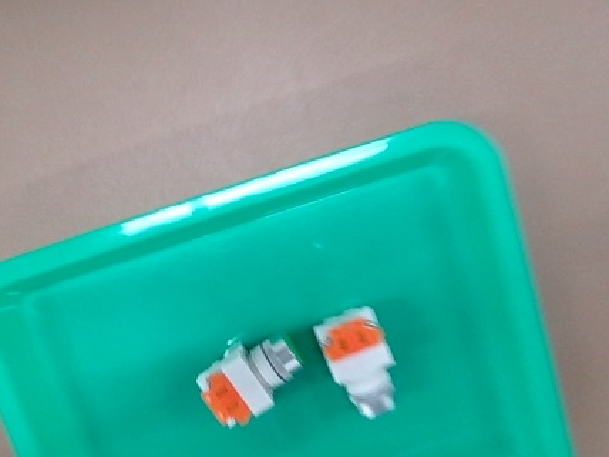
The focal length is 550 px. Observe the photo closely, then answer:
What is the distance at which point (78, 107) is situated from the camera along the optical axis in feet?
1.089

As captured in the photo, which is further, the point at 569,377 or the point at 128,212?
the point at 569,377

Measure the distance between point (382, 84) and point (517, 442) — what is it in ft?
0.812

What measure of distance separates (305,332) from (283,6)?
19.9cm

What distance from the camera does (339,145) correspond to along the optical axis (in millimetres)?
347

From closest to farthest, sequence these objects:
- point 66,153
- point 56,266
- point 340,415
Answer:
1. point 56,266
2. point 66,153
3. point 340,415

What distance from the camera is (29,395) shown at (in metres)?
0.320

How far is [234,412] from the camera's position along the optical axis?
0.327 m

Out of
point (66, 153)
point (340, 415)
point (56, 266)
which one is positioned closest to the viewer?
point (56, 266)

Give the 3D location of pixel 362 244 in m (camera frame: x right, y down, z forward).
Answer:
(0.036, 0.010, 0.352)

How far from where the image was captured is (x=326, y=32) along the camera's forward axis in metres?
0.341

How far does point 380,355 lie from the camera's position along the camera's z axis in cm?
33.1

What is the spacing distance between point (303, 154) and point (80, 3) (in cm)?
15.9

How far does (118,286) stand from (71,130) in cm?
10.0

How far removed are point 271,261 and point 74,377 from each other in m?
0.149

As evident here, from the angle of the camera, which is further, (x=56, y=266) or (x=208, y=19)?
(x=208, y=19)

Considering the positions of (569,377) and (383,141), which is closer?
(383,141)

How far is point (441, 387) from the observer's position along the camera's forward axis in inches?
14.32

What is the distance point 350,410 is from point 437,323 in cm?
8.1

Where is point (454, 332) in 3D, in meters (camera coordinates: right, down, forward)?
(0.097, 0.068, 0.361)

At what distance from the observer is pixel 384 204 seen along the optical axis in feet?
1.151

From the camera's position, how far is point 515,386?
0.353m

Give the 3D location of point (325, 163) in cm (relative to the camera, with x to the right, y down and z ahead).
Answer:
(1.1, -3.7, 32.0)
